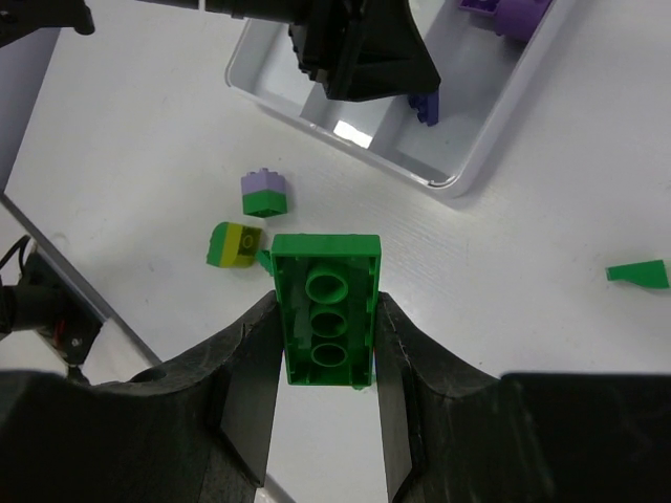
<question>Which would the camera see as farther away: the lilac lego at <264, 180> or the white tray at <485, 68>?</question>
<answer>Looks like the lilac lego.</answer>
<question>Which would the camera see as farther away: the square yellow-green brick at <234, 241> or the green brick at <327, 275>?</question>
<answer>Looks like the square yellow-green brick.</answer>
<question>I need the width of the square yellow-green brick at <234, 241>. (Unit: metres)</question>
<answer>I'd estimate 0.048 metres.</answer>
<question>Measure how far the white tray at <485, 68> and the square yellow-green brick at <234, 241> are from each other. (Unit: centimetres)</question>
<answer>27.7 centimetres</answer>
